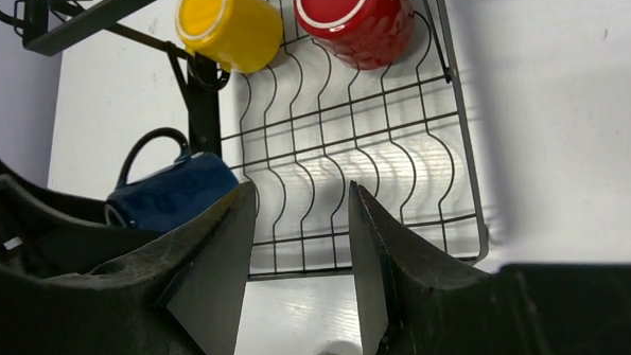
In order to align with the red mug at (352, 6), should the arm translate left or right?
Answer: right
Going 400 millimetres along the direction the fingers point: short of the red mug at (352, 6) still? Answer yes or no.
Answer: no
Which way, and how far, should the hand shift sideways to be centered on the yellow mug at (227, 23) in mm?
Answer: left 83 millimetres
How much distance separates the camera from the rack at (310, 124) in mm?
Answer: about 463 millimetres
